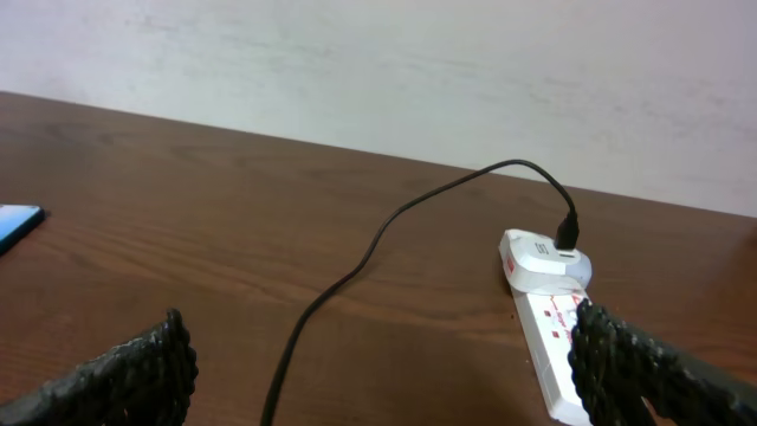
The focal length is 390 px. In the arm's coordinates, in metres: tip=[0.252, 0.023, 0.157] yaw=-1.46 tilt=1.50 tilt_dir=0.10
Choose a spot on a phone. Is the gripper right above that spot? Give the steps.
Phone: at (21, 218)
Going straight down, the gripper lands: below the picture
Gap right in the picture ~ -0.322 m
Gap up in the picture ~ 0.242 m
Picture right, in the arm's axes = (cos(yaw), sin(yaw)) = (cos(-1.46), sin(-1.46)) = (0.111, -0.994)
Picture up, in the arm's axes = (-sin(yaw), cos(yaw)) = (0.994, 0.111)
Move = gap right * picture right + gap up * picture up = -0.322 * (0.111, -0.994) + 0.242 * (0.994, 0.111) = (0.205, 0.347) m
Target = tip + move = (0.252, 0.023) + (0.205, 0.347) = (0.457, 0.370) m
Distance to move = sqrt(0.205**2 + 0.347**2) = 0.403 m
Lined up (within 0.02 m)? 0.403 >= 0.02, so no
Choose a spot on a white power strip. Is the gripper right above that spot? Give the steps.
White power strip: at (545, 311)
Going straight down, the gripper lands: below the picture
Gap right in the picture ~ 0.156 m
Gap up in the picture ~ 0.172 m
Picture right, in the arm's axes = (cos(yaw), sin(yaw)) = (cos(-1.46), sin(-1.46)) = (0.111, -0.994)
Picture up, in the arm's axes = (-sin(yaw), cos(yaw)) = (0.994, 0.111)
Move = gap right * picture right + gap up * picture up = 0.156 * (0.111, -0.994) + 0.172 * (0.994, 0.111) = (0.188, -0.136) m
Target = tip + move = (0.252, 0.023) + (0.188, -0.136) = (0.440, -0.113) m
Distance to move = sqrt(0.188**2 + (-0.136)**2) = 0.232 m
Lined up (within 0.02 m)? 0.232 >= 0.02, so no
